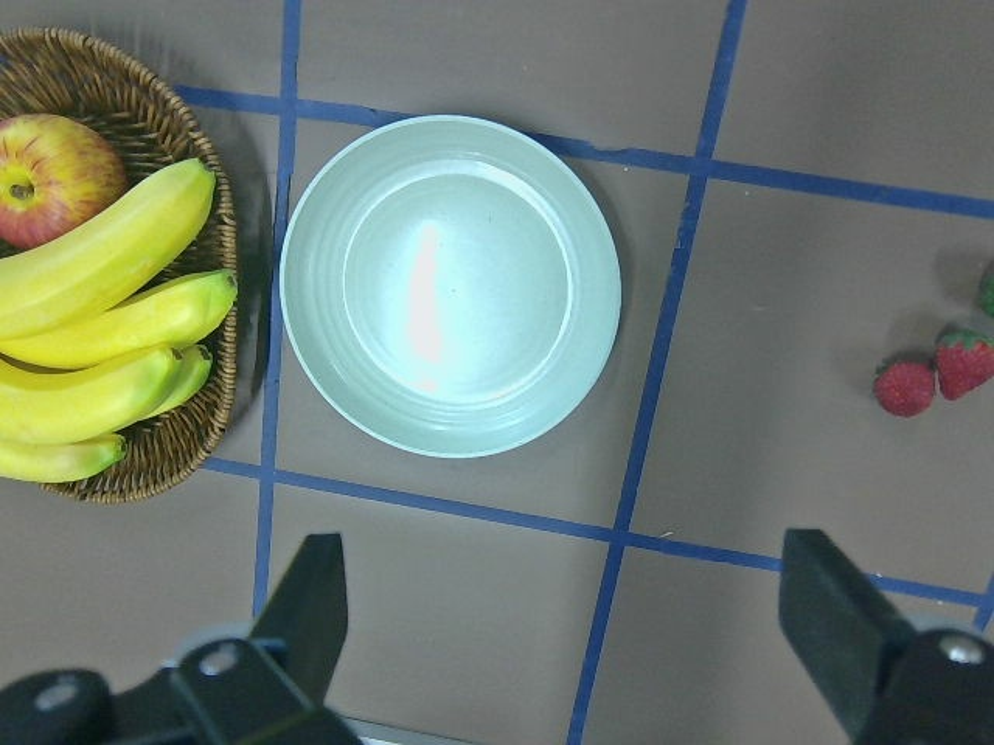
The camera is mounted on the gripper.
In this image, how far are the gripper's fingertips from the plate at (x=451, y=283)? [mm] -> around 291mm
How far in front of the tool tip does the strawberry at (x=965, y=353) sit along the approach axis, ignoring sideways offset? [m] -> around 0.248m
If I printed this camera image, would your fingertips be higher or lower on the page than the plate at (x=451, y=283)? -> lower
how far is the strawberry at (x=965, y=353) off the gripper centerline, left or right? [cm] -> 23.3cm right
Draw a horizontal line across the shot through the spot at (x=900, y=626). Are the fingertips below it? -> no
